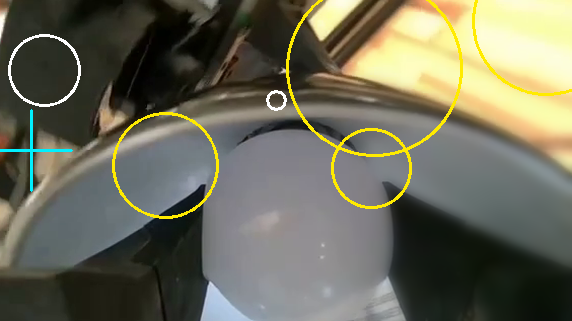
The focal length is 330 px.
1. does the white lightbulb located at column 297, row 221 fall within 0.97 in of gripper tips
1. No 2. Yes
1. No
